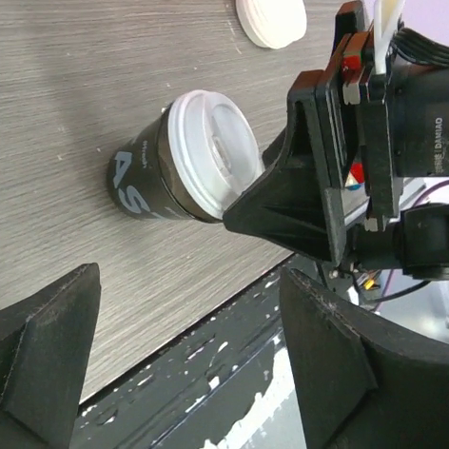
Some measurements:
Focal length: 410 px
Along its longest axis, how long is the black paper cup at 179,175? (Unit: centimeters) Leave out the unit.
11.5
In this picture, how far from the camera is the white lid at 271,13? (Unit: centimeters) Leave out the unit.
45.4
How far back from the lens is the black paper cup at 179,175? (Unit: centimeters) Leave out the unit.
25.0
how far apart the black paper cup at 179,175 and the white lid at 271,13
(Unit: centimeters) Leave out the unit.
30.3
